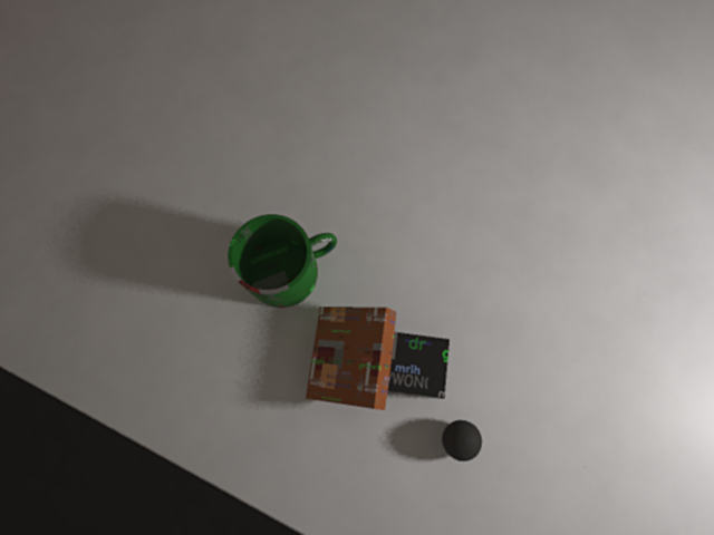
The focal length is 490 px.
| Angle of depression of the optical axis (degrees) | 75 degrees |
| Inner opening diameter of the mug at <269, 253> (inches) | 3.2 inches |
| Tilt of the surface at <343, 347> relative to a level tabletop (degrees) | 32 degrees |
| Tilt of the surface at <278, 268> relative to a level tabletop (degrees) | 0 degrees |
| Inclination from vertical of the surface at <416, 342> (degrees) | 90 degrees |
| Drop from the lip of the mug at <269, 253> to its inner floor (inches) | 3.2 inches |
